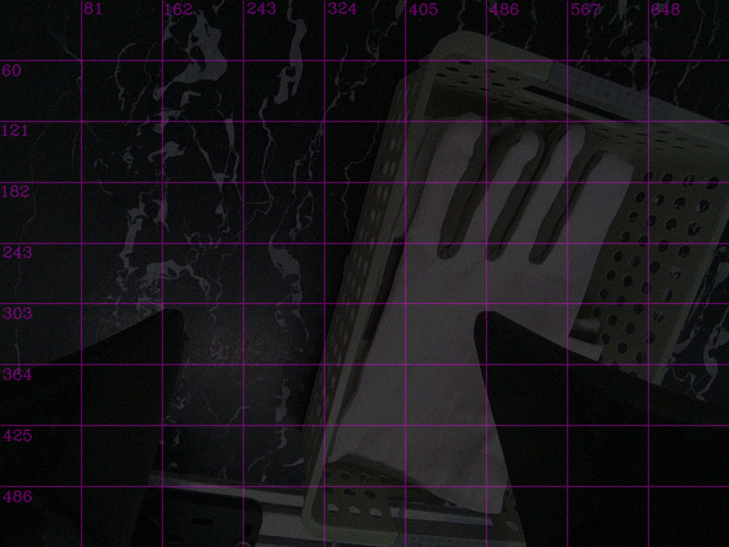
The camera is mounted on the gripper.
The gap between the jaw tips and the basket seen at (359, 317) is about 10.8cm.
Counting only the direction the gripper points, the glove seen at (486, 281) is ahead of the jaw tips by 11.2cm.
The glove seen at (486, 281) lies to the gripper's right.
